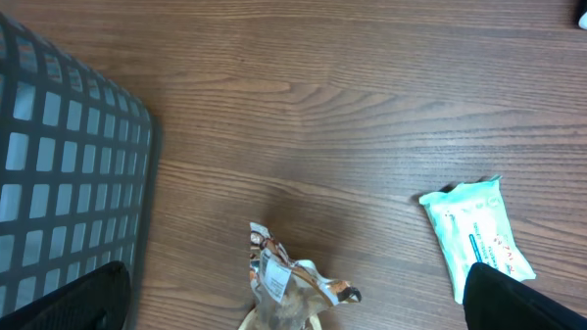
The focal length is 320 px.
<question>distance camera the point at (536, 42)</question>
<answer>Estimated at 14.1 in.</answer>
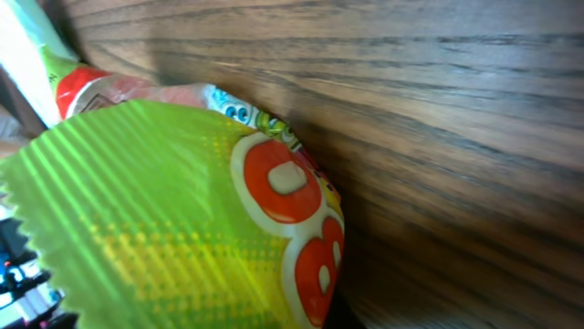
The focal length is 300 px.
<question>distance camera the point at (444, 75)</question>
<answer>Estimated at 2.4 in.</answer>
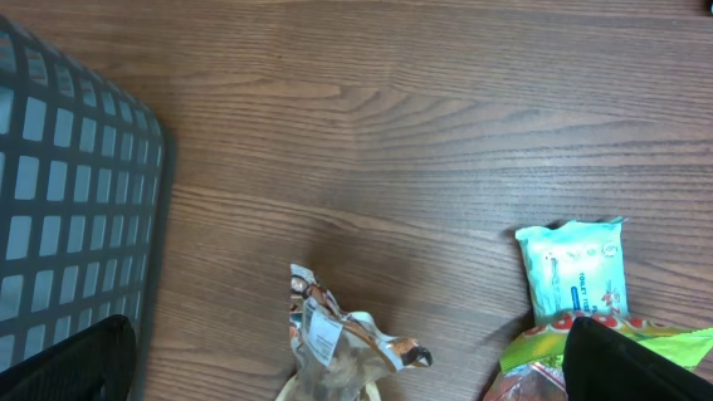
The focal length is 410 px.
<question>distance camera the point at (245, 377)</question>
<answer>Estimated at 15.9 in.</answer>
